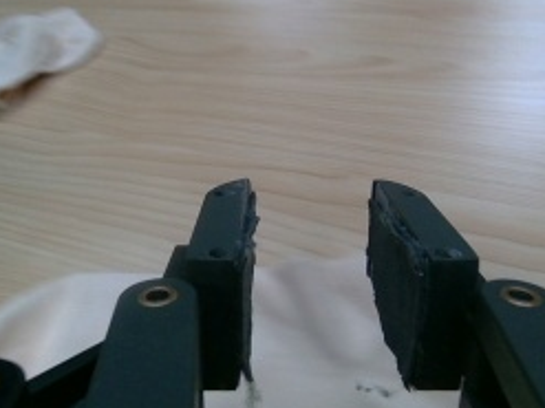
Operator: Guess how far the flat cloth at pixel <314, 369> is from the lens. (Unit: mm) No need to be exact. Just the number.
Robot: 167
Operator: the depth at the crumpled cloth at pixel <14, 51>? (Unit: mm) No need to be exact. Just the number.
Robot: 304
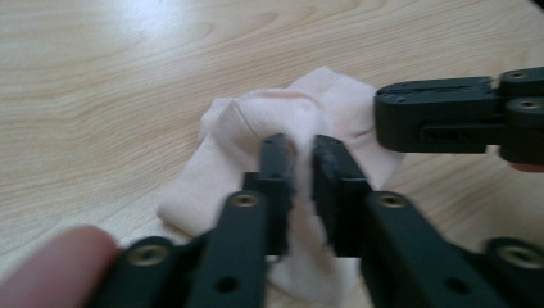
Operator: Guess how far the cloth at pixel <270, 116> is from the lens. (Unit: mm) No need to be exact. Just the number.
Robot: 105
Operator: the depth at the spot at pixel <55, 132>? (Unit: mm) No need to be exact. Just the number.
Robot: 125
